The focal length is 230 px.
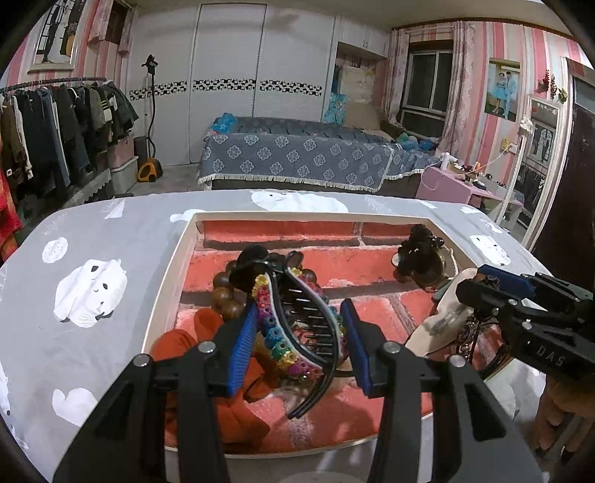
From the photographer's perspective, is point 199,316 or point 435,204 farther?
point 435,204

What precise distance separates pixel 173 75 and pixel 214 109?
0.849 meters

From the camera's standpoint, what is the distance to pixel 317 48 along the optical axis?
2.386 metres

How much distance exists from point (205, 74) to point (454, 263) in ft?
11.133

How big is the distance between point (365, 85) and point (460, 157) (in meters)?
2.068

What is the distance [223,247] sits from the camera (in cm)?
25.2

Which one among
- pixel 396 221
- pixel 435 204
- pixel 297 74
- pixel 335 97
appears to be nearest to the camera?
pixel 396 221

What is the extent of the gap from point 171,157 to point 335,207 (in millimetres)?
3264

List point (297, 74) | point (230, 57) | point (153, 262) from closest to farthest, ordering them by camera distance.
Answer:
point (153, 262), point (230, 57), point (297, 74)

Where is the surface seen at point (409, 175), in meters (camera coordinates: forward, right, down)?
(1.617, 0.892, -0.544)

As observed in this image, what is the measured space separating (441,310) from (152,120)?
3.277 m

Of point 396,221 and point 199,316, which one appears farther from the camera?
point 396,221

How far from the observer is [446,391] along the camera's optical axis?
0.168 ft

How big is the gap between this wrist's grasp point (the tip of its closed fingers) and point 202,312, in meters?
0.064

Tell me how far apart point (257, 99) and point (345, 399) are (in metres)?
3.381

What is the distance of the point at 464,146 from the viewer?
1.772 m

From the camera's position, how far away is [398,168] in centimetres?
156.0

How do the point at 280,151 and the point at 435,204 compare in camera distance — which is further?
the point at 280,151

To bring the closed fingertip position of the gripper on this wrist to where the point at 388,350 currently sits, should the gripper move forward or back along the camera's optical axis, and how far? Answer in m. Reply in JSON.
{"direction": "back", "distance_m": 0.059}

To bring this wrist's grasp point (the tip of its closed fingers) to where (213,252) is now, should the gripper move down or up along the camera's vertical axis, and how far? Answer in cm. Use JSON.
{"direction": "up", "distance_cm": 2.5}

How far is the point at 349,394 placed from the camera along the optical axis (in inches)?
5.08

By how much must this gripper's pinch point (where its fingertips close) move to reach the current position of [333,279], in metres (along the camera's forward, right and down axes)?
(0.097, 0.036, 0.001)

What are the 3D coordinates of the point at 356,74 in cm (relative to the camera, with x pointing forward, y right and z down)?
(280.2, 92.0, -268.9)

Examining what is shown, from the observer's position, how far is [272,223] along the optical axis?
27.2cm

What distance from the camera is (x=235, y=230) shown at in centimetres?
26.5

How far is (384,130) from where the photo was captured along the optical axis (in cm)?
301.0

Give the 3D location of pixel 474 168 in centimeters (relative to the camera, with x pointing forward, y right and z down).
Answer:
(157.4, 164.6, -70.1)
